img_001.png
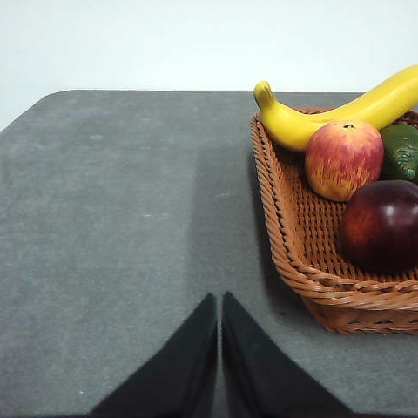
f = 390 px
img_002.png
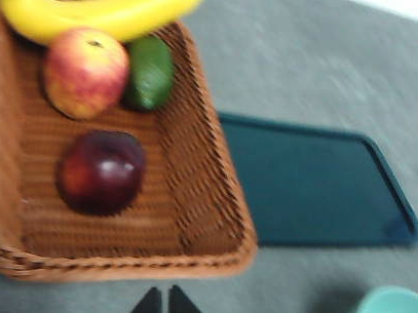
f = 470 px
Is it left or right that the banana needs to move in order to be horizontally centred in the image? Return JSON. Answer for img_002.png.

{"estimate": "right"}

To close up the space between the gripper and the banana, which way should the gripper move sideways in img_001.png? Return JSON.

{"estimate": "right"}

